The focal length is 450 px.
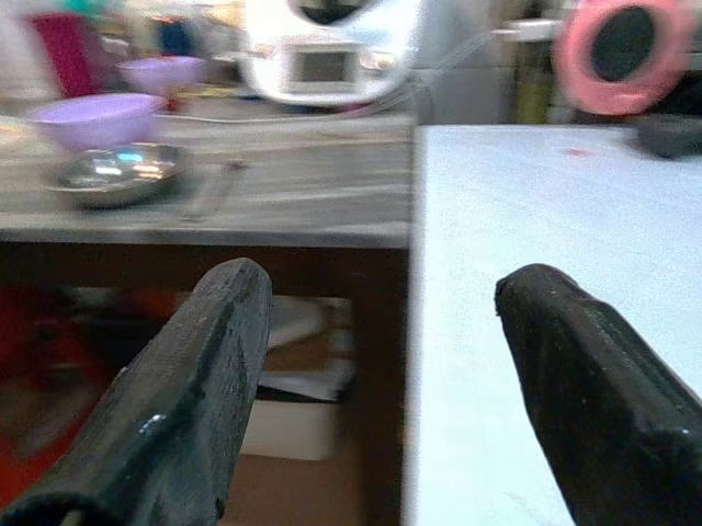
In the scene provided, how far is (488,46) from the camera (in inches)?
33.94

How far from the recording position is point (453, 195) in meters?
0.423

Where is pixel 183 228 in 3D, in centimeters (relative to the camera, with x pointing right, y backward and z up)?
(-14.8, -39.6, 2.6)

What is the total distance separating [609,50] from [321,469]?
0.870 metres

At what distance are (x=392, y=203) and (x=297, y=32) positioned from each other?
46.4cm

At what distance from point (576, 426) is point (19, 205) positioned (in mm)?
524

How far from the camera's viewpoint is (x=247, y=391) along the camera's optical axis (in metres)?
0.083

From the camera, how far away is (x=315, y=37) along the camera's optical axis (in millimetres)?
713

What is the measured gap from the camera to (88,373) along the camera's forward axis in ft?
3.131

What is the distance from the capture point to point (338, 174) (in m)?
0.477

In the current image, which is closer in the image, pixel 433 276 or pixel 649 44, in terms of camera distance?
pixel 433 276

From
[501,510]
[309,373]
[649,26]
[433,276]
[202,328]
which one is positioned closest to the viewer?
[202,328]

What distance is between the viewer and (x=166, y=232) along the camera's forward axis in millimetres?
400

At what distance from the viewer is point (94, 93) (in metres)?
0.919

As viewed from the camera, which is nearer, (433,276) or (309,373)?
(433,276)

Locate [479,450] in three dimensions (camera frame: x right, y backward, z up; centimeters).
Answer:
(5.3, -18.0, -7.9)

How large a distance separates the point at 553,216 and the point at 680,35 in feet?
1.083

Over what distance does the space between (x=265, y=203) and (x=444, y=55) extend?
2.090 feet

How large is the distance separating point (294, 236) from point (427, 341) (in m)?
0.182

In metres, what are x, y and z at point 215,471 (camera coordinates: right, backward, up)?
(-0.020, -0.067, -0.033)

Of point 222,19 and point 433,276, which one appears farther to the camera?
point 222,19

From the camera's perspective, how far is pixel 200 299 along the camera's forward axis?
0.078 m

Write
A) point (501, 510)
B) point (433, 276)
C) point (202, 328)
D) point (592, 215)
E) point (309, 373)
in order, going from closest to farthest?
point (202, 328), point (501, 510), point (433, 276), point (592, 215), point (309, 373)
